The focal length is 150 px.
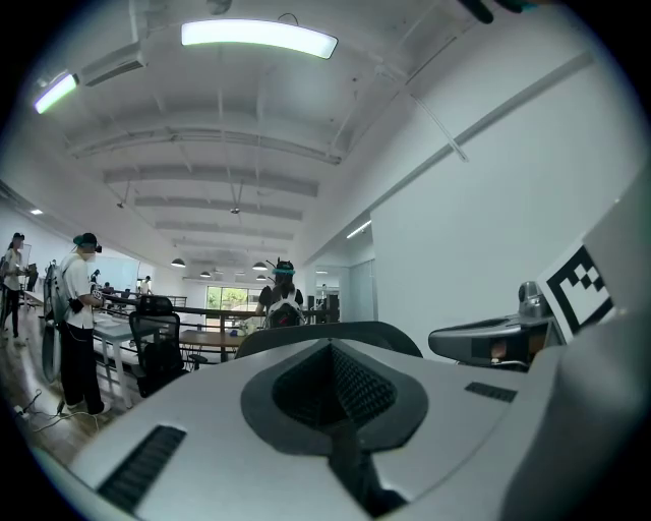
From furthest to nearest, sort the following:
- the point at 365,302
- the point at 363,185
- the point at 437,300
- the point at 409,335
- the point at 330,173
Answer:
the point at 365,302 > the point at 330,173 > the point at 363,185 > the point at 409,335 > the point at 437,300

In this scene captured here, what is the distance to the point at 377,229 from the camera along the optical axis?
1.461 m

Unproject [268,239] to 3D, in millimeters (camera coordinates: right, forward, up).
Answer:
(-2092, 5091, 760)

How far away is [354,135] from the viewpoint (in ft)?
6.084

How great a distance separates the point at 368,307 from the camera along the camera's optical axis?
4135mm

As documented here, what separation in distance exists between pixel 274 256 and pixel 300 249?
2.068m

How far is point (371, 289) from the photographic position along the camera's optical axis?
13.401 ft

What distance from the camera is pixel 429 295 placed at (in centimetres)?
90.6

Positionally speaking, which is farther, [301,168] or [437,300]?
[301,168]

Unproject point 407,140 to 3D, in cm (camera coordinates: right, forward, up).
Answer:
(67.4, 103.2, 103.4)

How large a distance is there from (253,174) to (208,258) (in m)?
4.210

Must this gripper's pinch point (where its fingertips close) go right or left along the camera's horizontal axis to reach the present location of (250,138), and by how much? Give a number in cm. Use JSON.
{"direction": "left", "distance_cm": 111.8}

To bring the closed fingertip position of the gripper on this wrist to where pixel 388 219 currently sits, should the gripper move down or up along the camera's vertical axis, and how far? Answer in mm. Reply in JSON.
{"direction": "up", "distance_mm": 442}

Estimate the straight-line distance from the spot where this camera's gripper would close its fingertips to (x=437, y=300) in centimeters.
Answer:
102.6

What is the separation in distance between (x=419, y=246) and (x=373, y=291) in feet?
10.373

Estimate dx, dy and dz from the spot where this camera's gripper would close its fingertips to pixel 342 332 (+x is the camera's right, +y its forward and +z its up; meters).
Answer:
(0.018, 0.166, -0.081)

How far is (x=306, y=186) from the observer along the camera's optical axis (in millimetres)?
3166

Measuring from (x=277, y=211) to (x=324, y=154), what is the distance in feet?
7.745

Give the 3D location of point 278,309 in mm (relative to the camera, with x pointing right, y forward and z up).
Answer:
(-397, 1152, -382)

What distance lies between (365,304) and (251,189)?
165.60 inches

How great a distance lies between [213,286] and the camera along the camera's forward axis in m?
4.841

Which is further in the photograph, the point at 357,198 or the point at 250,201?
the point at 250,201

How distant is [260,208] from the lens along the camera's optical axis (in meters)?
3.851

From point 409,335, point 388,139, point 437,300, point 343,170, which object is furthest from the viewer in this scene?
point 343,170

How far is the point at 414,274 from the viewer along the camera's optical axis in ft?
3.404

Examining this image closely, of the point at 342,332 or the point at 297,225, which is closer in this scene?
the point at 342,332

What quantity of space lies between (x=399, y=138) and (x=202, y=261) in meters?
6.910
